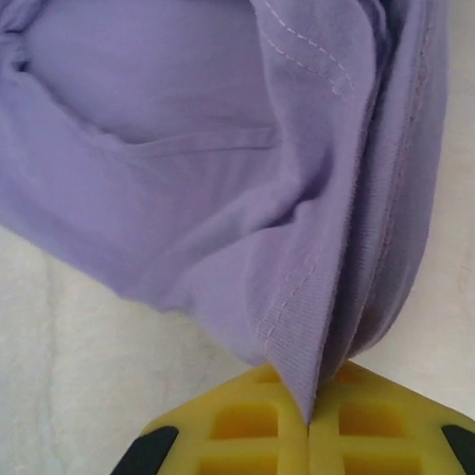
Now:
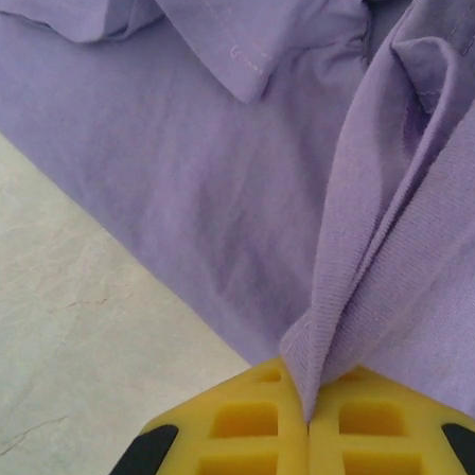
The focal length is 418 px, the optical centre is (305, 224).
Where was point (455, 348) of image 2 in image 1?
[87, 184]
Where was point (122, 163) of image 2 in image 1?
out of view
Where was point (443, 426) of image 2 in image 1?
on the gripper
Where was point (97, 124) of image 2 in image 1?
out of view
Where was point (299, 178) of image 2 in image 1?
[20, 132]
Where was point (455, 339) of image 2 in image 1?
[85, 180]
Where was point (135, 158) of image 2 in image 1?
out of view
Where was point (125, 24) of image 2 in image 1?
out of view
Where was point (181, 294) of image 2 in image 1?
out of view
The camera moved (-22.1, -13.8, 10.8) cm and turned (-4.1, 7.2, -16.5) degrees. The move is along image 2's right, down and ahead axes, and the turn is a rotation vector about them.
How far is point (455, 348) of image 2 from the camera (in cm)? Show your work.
In image 1: (87, 184)
Lens distortion: small
With the camera's turn undone = (87, 184) rotated by (4.1, -7.2, 16.5) degrees = (39, 75)
Disparity in x = 39 − 455 = -416 px
Pixels from centre = 39 − 305 = -266 px
Depth = (focal length × move right − pixels from centre × move ahead) / disparity = (418 × (-22.1) − (-266) × 10.8) / (-416) = (-9237.8 − (-2872.8)) / (-416) = -6365 / (-416) = 15.3 cm
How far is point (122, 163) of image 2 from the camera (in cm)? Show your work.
In image 1: out of view, so can't triangulate
Estimated depth ≈ 19.6 cm
